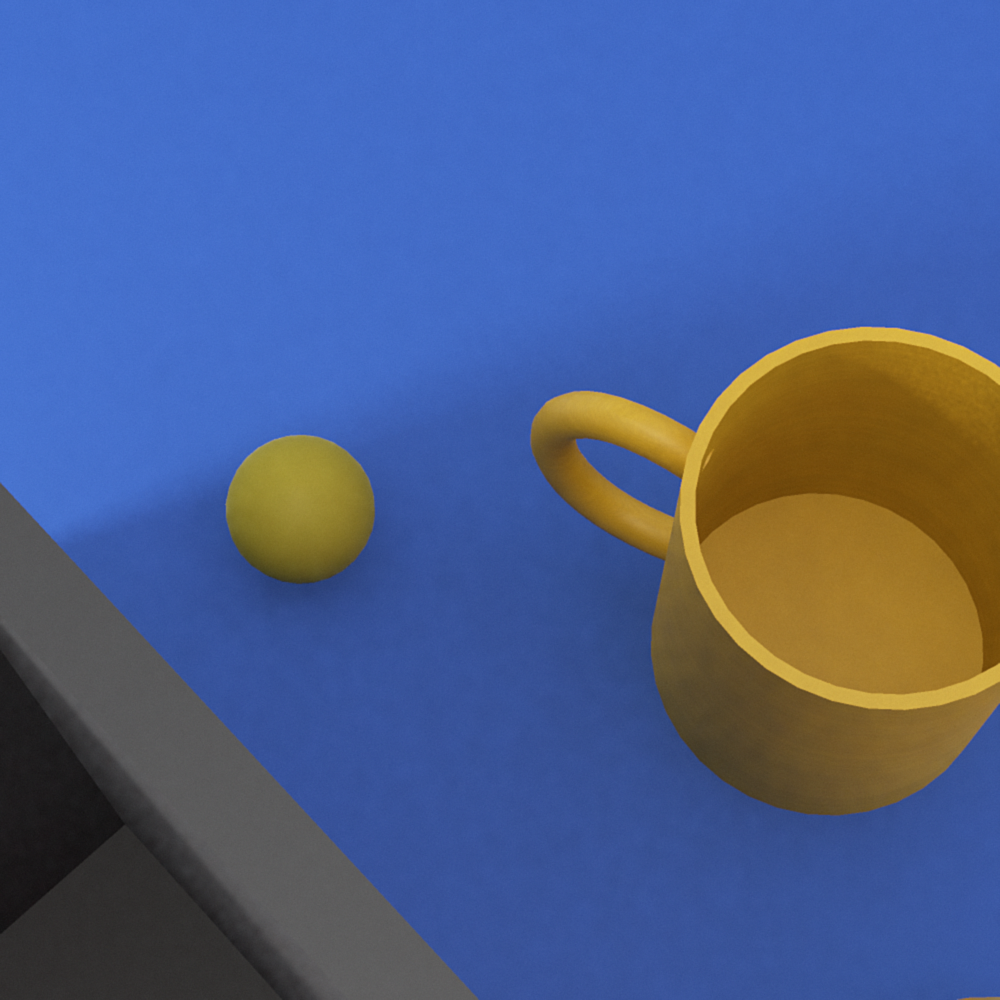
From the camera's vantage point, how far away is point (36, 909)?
514 millimetres

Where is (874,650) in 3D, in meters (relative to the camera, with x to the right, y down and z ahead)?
(0.087, 0.035, 0.534)

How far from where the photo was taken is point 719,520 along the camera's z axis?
54.0cm

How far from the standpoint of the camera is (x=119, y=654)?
309 millimetres

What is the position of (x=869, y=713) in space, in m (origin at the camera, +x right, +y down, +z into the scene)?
(0.071, 0.041, 0.441)

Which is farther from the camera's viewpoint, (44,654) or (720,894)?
(720,894)

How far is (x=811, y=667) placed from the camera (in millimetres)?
533

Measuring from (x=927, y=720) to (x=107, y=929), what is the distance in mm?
190

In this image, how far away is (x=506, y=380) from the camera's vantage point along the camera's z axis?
56.2 centimetres

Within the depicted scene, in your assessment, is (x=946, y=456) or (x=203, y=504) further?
(x=203, y=504)

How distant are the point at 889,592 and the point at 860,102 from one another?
0.437ft

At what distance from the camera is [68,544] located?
0.547 meters

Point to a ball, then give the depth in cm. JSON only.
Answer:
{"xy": [300, 509], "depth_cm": 51.5}

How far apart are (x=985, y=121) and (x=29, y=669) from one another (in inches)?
12.88

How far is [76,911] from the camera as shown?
1.687 feet

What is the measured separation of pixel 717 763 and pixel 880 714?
0.273 ft

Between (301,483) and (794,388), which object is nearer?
(794,388)

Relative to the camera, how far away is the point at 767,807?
1.724ft
